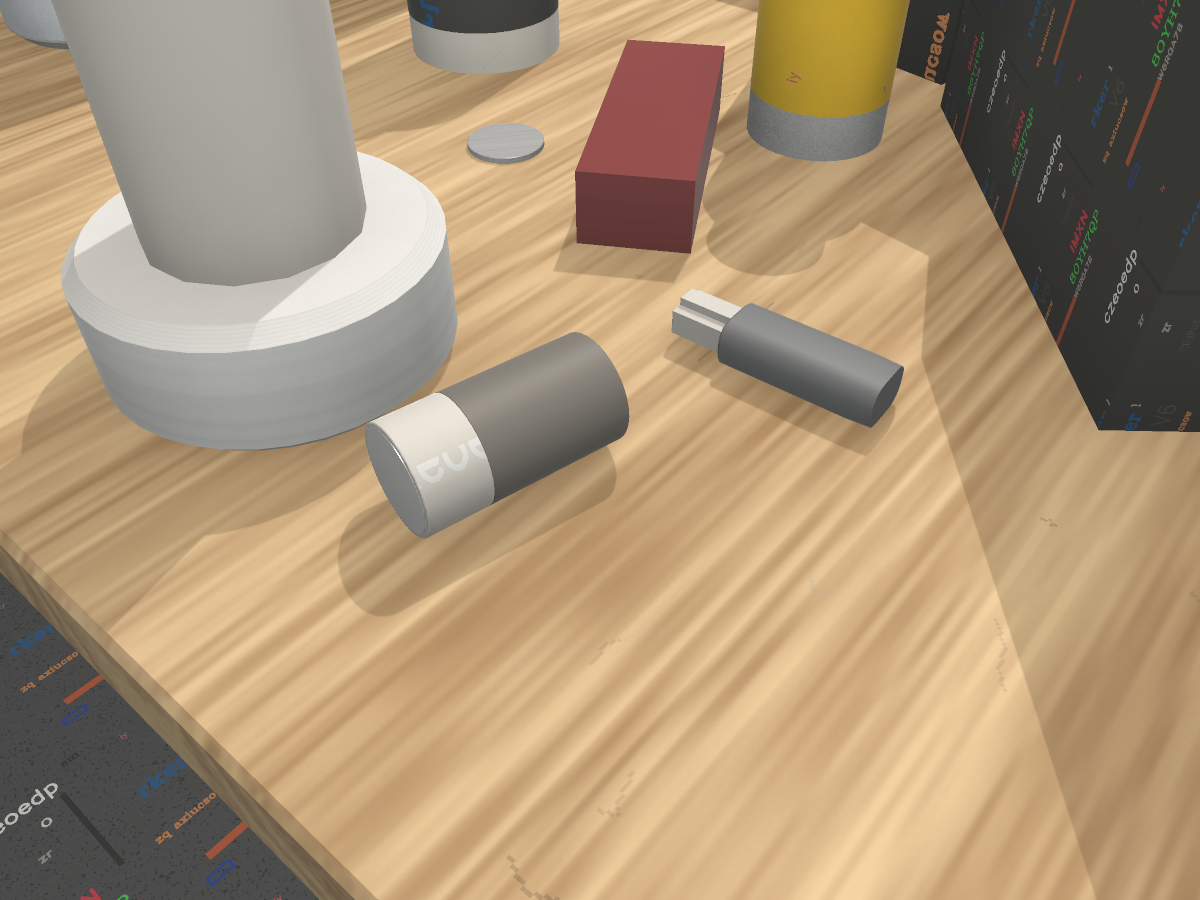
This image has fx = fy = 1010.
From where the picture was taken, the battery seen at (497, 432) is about 0.20 metres away.
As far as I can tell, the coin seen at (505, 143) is 0.33 metres from the camera.
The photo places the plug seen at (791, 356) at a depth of 0.23 metres.
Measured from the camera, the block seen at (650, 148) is 0.29 metres away.
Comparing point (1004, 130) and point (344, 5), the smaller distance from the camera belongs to point (1004, 130).
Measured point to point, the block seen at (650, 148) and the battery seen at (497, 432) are 0.12 metres apart.
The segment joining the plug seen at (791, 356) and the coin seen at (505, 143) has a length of 0.15 metres.
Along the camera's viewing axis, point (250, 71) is 0.19 metres out.
